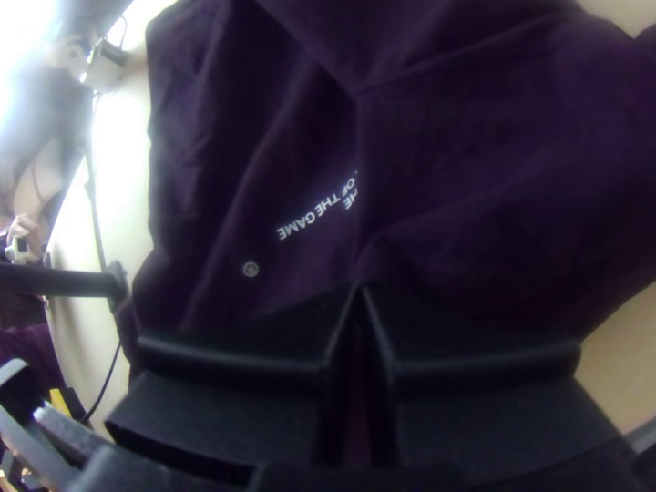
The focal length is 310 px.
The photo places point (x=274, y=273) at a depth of 18.3 cm.
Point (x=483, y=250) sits 10.9 cm from the camera.
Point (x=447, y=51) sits 12.0 cm from the camera.
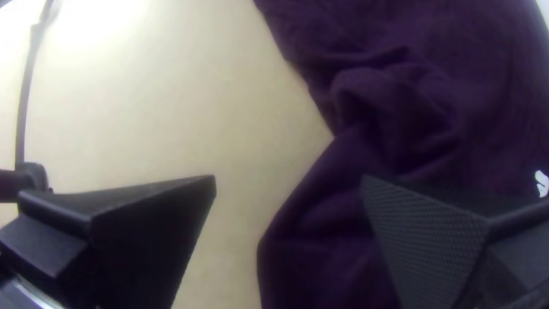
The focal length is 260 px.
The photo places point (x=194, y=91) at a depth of 17.9 cm.
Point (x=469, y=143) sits 17.3 cm from the camera.
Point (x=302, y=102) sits 18.3 cm from the camera.
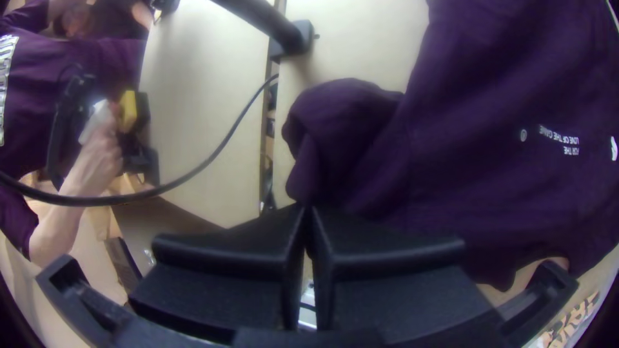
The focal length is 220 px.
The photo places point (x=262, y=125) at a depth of 26.1 cm.
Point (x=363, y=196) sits 15.7 cm from the camera.
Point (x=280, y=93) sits 24.9 cm from the camera.
